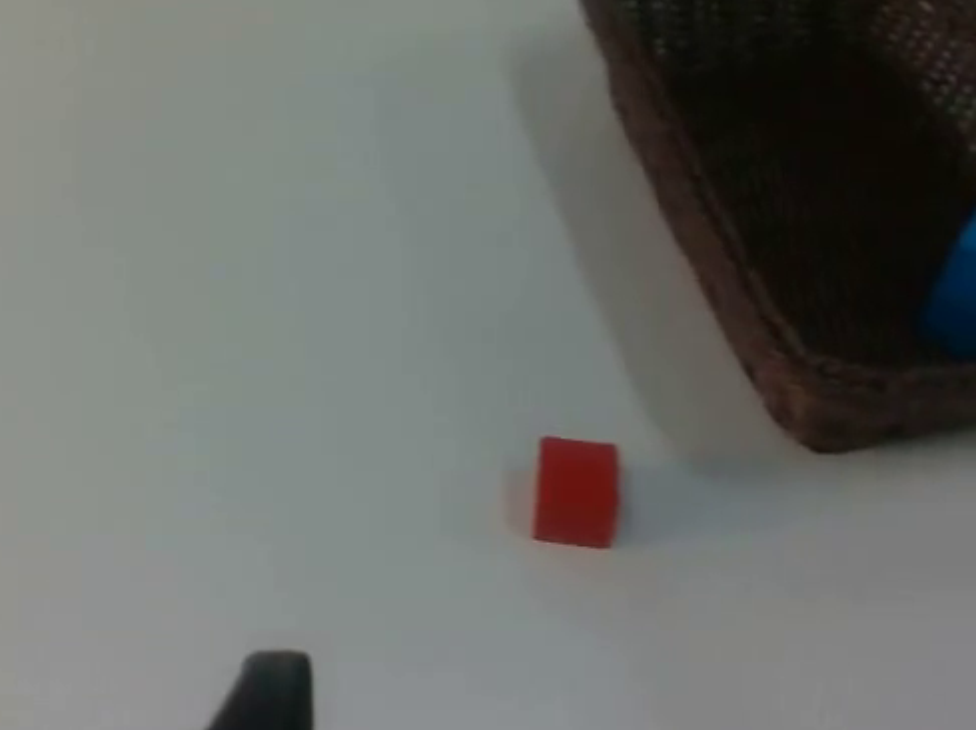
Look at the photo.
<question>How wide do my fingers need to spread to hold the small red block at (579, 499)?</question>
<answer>around 2.8 centimetres</answer>
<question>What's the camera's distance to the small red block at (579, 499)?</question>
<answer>around 44.0 centimetres</answer>
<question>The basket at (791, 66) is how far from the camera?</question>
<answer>around 62.8 centimetres</answer>
